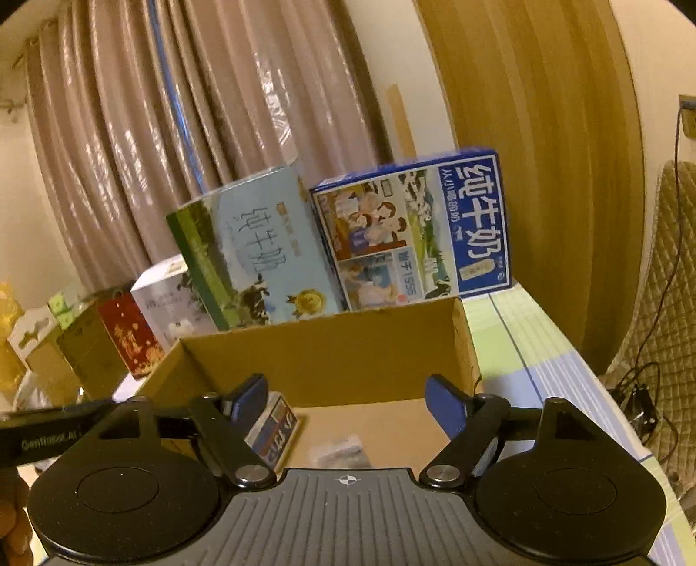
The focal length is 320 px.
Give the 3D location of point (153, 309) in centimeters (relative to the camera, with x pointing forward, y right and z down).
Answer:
(49.3, -33.6, 1.5)

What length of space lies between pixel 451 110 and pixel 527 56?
208 millimetres

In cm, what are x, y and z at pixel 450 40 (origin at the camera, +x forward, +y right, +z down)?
(40.1, 17.5, -44.3)

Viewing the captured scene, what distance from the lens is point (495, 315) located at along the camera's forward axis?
0.454m

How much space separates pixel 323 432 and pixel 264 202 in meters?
0.304

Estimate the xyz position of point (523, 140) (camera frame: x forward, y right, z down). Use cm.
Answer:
(47.9, 32.4, -29.3)

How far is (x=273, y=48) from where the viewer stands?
102.2 centimetres

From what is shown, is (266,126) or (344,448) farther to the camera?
(266,126)

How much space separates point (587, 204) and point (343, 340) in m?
0.603

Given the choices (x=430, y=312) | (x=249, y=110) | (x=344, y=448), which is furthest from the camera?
(x=249, y=110)

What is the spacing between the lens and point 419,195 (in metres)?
0.445

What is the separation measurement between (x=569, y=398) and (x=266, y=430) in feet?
1.101

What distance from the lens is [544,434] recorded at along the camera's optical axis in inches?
2.55

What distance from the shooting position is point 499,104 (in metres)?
0.452

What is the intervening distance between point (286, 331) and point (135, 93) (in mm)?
1561

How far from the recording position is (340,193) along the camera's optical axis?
45.5 centimetres

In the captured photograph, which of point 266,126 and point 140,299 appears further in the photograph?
point 266,126

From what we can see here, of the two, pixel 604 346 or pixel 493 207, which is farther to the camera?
pixel 604 346

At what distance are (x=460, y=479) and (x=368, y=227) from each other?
0.445 metres

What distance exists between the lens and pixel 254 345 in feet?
1.167

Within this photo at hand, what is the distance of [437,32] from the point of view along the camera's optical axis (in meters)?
0.395

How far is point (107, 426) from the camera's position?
65 mm

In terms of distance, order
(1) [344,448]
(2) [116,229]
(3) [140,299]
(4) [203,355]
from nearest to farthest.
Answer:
(1) [344,448] < (4) [203,355] < (3) [140,299] < (2) [116,229]
